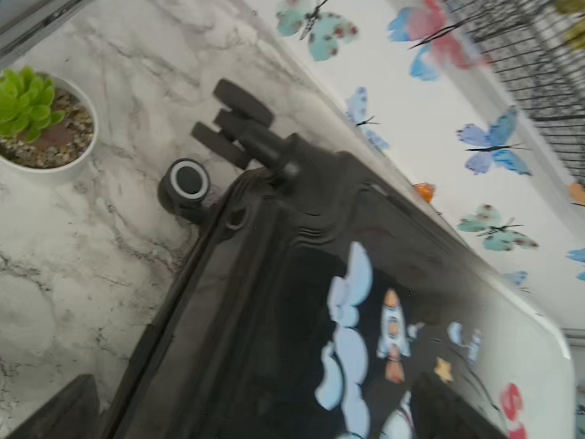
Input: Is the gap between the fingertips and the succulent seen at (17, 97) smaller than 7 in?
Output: Nope
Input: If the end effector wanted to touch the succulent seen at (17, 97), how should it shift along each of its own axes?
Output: Left 7.5 in, up 1.8 in and forward 8.2 in
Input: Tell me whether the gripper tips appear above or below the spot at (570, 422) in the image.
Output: Above
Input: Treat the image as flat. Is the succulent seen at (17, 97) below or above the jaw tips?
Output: Above
